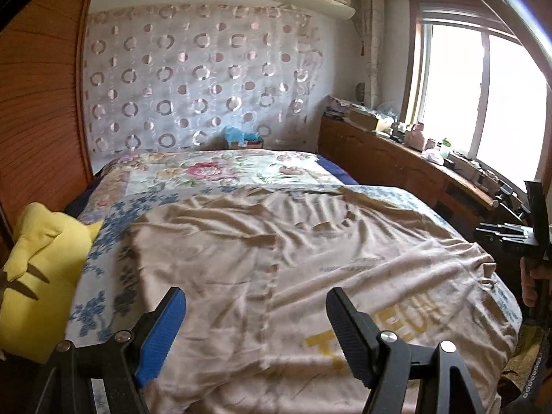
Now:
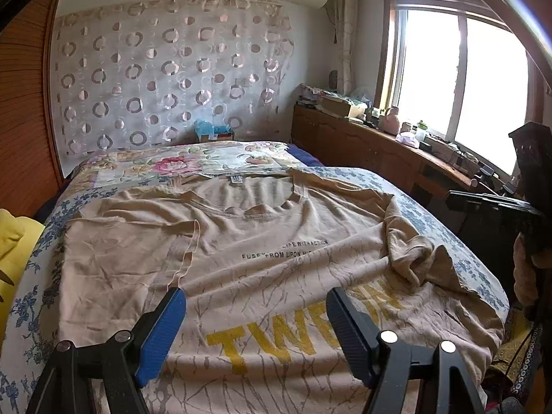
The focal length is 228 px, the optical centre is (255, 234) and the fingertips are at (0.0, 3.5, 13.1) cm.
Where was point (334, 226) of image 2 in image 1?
[386, 244]
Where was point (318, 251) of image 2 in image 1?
[380, 266]
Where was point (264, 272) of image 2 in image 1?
[341, 284]
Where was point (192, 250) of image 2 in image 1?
[277, 262]
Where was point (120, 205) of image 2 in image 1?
[189, 213]
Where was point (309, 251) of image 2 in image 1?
[373, 266]
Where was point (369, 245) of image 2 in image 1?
[417, 262]
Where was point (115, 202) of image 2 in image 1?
[183, 209]
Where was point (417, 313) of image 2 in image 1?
[453, 319]
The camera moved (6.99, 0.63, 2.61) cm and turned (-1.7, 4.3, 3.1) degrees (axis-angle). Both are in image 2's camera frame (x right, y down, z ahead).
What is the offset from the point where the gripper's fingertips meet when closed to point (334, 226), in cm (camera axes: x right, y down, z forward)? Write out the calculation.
In image 1: (386, 244)
Lens distortion: too large to triangulate
Depth by eye ~ 28.2 cm
Right of the camera ~ 10.2 cm
Down from the camera ~ -1.0 cm
Offset = (right, down, depth) - fingertips = (10.2, -1.0, 28.2) - (0.0, 3.5, 13.1) = (10.2, -4.5, 15.1) cm
Would the fingertips close on that exact spot? no
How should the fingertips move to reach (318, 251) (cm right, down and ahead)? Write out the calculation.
In image 1: (380, 266)
Lens distortion: too large to triangulate
Depth by eye ~ 22.9 cm
Right of the camera ~ 6.6 cm
Down from the camera ~ 1.8 cm
Offset = (right, down, depth) - fingertips = (6.6, 1.8, 22.9) - (0.0, 3.5, 13.1) = (6.6, -1.7, 9.8) cm
Would the fingertips close on that exact spot? no
